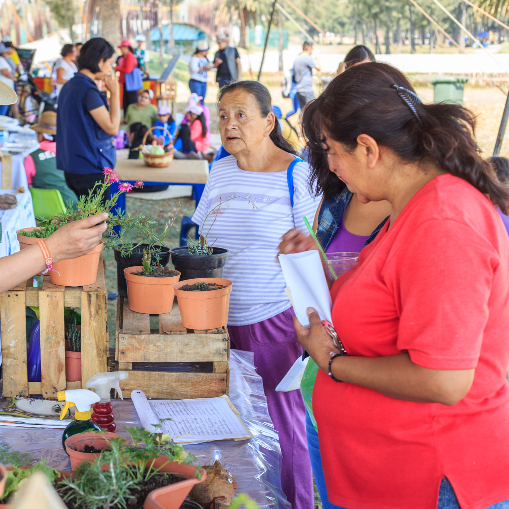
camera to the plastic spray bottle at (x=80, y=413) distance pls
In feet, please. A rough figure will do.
about 5 ft
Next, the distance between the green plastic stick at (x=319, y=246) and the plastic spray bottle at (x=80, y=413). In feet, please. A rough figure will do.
about 2 ft
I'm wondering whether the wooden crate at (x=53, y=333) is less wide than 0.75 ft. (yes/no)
no
